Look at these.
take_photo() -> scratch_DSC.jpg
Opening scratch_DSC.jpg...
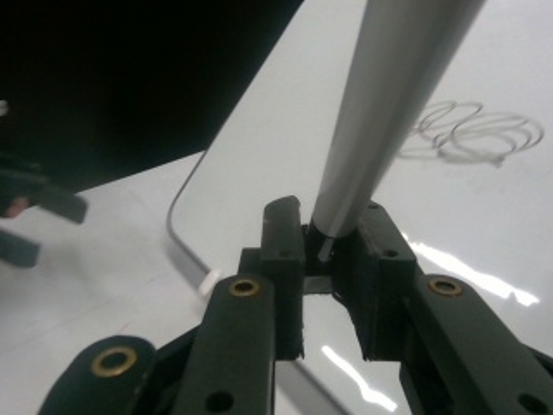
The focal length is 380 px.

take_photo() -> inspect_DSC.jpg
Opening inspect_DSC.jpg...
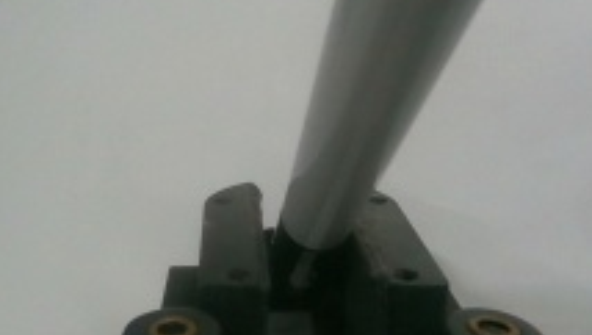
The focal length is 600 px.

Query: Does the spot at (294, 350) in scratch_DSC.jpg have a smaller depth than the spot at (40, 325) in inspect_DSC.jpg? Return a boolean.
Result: True
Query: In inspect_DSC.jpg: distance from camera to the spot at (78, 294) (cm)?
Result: 14.5 cm
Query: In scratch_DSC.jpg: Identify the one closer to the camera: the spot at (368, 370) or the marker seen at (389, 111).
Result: The marker seen at (389, 111)
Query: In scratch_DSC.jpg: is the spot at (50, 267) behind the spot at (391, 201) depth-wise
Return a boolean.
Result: True
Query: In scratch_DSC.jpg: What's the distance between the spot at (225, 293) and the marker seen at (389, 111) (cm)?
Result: 4.3 cm
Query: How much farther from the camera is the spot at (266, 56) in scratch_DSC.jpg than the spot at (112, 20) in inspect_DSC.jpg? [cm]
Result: 21.6 cm
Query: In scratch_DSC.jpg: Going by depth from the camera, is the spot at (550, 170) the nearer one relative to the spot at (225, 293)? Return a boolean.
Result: False
